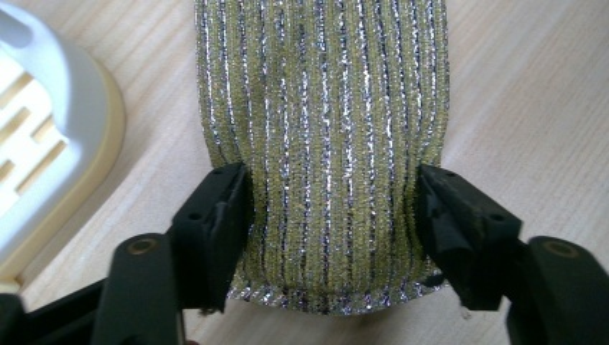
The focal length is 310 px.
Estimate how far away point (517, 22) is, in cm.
11.9
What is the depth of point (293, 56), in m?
0.094
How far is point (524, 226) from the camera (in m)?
0.109
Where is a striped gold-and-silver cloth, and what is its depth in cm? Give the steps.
Location: (323, 69)
Opposite edges: (211, 157), (438, 157)
Apparent span = 438 - 211 = 227 px
True span: about 7.0 cm
Distance = focal length * true span / apparent span = 310 * 7.0 / 227 = 9.6 cm
